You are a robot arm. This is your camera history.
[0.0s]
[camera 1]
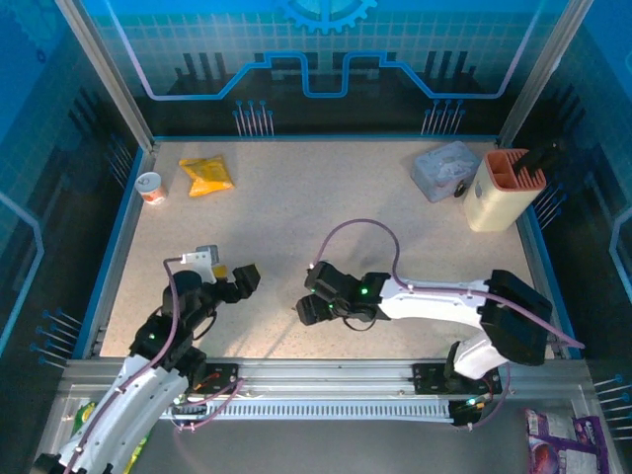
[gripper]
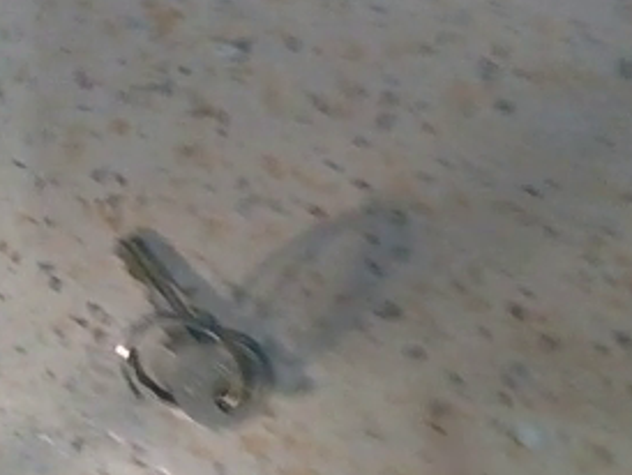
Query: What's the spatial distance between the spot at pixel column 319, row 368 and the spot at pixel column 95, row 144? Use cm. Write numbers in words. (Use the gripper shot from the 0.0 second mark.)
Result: six centimetres
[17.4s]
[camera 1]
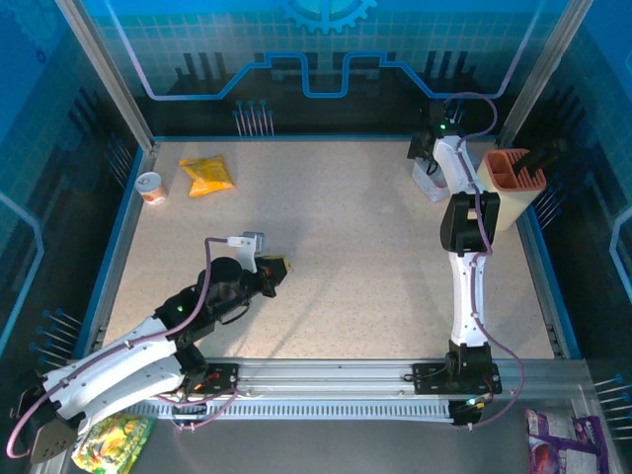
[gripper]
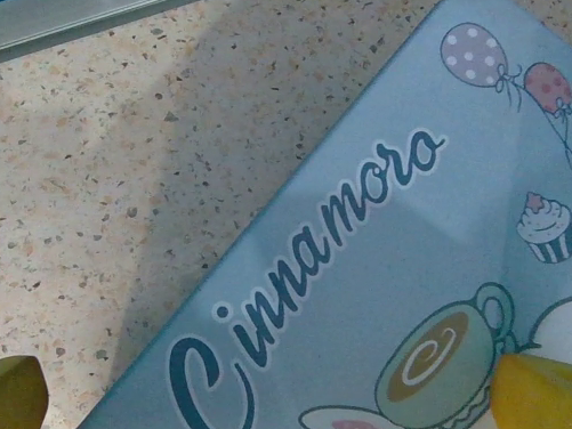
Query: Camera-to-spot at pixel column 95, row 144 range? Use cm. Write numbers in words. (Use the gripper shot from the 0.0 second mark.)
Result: sixteen centimetres
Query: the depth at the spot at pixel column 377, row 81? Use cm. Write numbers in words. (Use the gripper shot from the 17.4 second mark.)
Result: ten centimetres
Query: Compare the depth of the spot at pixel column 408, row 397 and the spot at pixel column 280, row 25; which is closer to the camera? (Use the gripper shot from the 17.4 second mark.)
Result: the spot at pixel column 408, row 397
